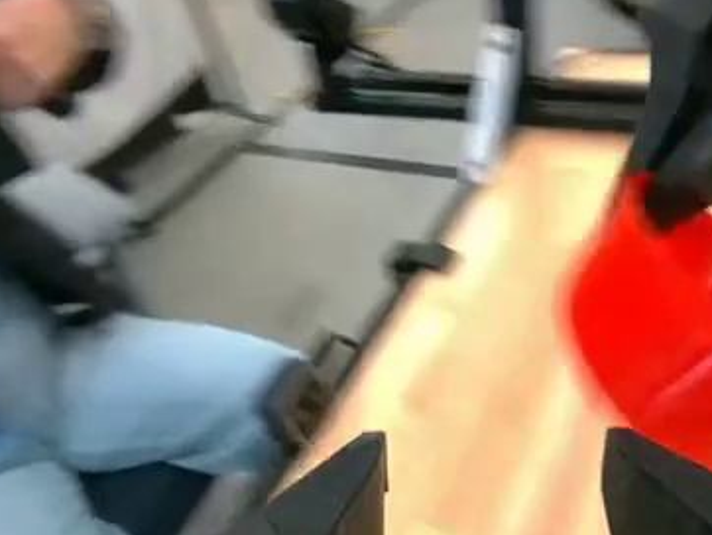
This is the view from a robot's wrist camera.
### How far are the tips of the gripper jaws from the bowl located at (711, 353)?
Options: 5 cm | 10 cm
10 cm

